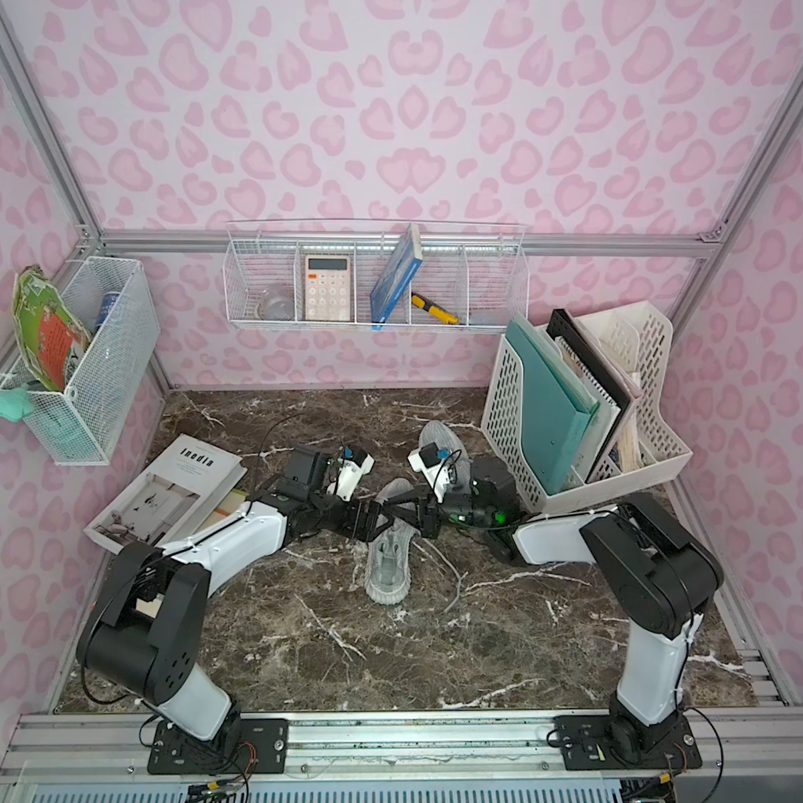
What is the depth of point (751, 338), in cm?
92.7
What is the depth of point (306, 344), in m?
1.189
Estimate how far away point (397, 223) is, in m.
0.960
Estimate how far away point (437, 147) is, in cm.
86.2
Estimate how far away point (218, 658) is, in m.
0.837
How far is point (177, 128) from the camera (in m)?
0.835
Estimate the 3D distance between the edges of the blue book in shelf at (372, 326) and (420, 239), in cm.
19.3
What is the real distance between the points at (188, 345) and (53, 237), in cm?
36.1
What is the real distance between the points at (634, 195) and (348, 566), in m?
0.867
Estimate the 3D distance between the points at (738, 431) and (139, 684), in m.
1.069
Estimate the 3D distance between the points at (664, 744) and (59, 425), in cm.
98.2
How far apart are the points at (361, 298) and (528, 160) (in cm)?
39.7
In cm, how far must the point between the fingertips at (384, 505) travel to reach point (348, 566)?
15.3
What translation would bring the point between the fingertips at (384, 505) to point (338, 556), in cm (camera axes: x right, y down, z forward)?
-8.7, 10.8, 7.4
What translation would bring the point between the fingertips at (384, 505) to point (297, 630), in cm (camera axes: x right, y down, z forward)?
-15.0, 21.3, -1.5
